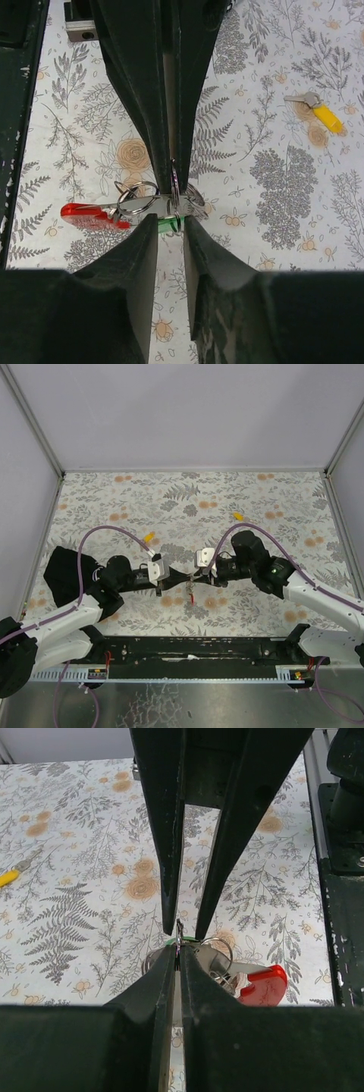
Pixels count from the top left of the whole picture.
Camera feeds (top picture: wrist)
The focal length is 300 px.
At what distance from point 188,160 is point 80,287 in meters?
0.103

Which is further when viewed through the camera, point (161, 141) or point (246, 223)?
point (246, 223)

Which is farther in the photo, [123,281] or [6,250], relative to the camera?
[6,250]

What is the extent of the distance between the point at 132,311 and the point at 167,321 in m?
0.256

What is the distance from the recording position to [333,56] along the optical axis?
0.429 meters

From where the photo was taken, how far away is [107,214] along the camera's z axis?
0.537ft

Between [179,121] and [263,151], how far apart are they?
0.854ft

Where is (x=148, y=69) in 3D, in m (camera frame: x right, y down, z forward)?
(-0.012, -0.041, 0.109)

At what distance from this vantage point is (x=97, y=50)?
34.5 cm

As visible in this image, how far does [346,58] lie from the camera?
0.433m

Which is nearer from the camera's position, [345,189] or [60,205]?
[60,205]

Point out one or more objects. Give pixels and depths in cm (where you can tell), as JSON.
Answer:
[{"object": "green cap", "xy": [169, 222], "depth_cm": 15.1}, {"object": "keyring", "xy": [90, 214]}]

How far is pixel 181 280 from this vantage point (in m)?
0.303

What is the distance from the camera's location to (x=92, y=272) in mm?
78

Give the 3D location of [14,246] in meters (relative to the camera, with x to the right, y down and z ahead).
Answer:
(-0.159, 0.061, 0.274)

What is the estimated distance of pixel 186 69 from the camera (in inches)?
4.40

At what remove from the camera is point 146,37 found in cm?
10.2

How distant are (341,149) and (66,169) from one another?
0.339m
